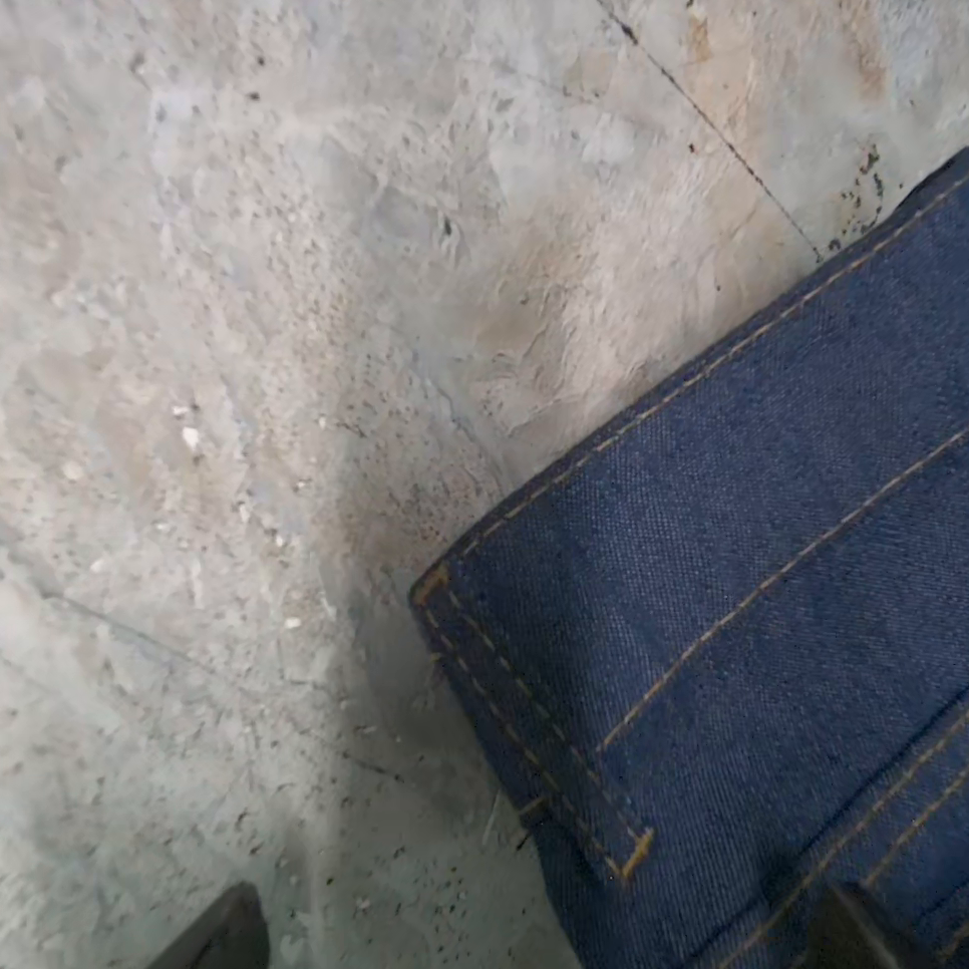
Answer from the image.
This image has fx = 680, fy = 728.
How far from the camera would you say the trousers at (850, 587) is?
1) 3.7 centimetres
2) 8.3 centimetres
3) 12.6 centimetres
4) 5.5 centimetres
3
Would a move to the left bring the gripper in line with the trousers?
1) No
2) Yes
1
